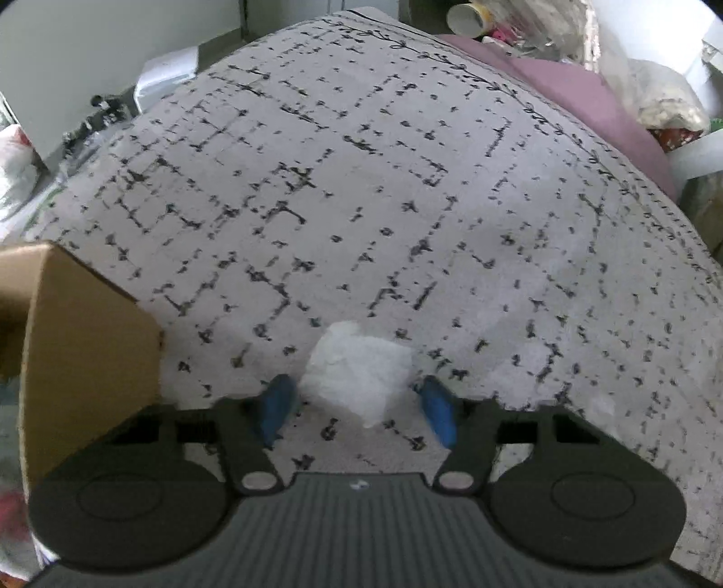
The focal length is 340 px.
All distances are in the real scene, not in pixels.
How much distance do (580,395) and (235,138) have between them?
0.909ft

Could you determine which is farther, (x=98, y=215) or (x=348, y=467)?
(x=98, y=215)

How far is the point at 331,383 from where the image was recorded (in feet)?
0.454

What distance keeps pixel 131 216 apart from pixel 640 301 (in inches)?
14.38

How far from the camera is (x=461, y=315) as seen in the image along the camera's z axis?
6.95 inches

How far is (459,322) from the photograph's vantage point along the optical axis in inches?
6.90

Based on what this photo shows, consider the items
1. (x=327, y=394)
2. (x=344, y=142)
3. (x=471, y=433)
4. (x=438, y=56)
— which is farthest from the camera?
(x=438, y=56)

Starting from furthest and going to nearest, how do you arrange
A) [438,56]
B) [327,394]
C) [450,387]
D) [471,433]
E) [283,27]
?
[283,27], [438,56], [450,387], [327,394], [471,433]

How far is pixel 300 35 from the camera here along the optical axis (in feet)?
0.839

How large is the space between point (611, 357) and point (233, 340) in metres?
0.229

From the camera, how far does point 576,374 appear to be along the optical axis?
0.168 meters

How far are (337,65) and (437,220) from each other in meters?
0.171

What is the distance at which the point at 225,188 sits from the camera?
7.50 inches

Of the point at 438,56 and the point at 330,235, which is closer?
the point at 330,235

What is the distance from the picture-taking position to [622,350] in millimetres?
175

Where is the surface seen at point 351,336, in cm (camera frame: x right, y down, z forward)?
(-0.3, 1.5, 14.6)

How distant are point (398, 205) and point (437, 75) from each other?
0.151m

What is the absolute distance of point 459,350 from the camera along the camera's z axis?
0.170 metres

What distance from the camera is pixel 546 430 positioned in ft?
0.241

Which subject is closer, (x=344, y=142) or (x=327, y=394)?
(x=327, y=394)

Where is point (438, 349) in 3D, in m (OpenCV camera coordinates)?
(0.041, 0.025, 0.170)

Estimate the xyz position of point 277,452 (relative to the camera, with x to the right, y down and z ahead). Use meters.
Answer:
(-0.038, 0.072, 0.146)

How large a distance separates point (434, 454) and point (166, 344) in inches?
5.85
